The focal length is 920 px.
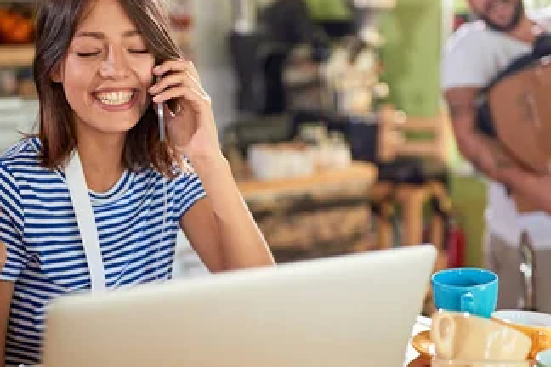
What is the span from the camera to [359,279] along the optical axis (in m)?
0.89

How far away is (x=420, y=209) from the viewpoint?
16.0 ft

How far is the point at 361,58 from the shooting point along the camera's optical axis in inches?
197

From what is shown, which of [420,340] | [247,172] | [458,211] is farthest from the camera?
[458,211]

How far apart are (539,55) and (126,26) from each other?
154cm

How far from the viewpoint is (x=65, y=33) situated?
4.93ft

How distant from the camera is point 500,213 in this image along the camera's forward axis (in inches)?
110

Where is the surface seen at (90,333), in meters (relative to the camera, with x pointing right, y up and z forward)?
(-0.15, -0.13, 0.76)

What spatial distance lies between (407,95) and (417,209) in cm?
98

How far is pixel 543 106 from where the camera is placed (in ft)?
7.63

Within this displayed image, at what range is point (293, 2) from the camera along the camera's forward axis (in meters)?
5.42

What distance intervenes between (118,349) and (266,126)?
4.03 metres

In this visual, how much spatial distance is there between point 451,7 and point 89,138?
12.7 feet

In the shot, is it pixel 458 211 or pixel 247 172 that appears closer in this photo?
pixel 247 172

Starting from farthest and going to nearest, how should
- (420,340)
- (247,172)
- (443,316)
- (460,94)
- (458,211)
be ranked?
(458,211)
(247,172)
(460,94)
(420,340)
(443,316)

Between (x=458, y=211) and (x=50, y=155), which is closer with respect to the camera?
(x=50, y=155)

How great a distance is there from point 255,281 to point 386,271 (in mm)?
147

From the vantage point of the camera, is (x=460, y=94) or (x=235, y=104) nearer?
(x=460, y=94)

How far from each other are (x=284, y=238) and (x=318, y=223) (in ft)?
0.63

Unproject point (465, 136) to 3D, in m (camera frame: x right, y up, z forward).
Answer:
(0.55, 0.14, 2.68)

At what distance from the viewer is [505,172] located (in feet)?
8.32

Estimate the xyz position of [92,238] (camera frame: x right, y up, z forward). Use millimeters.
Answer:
(-311, -94, 1559)

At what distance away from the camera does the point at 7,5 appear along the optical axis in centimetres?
455
